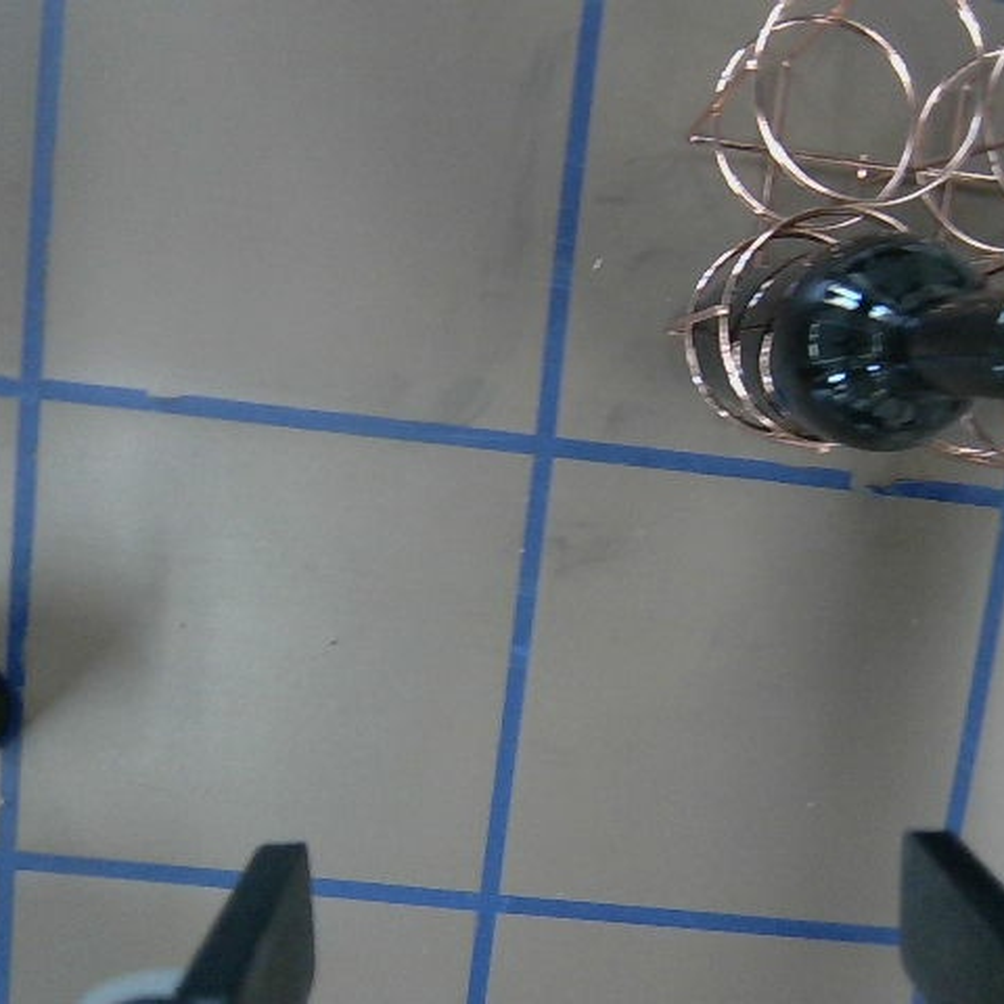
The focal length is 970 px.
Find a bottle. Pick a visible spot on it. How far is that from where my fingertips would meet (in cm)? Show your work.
Where the fingertips would meet: pixel (600, 859), depth ≈ 16.0 cm
Bottle: pixel (869, 339), depth ≈ 29.5 cm
Ahead = object depth − fingertip depth = 29.5 − 16.0 = 13.5 cm
Right of the fingertips ≈ 9.1 cm
Down from the fingertips ≈ -10.8 cm
Straight-line distance = √(ahead² + right² + down²) = √(13.5² + 9.1² + (-10.8)²) = 19.5 cm
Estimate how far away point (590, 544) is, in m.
0.479
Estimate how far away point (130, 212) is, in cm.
44.9
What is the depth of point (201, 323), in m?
0.457
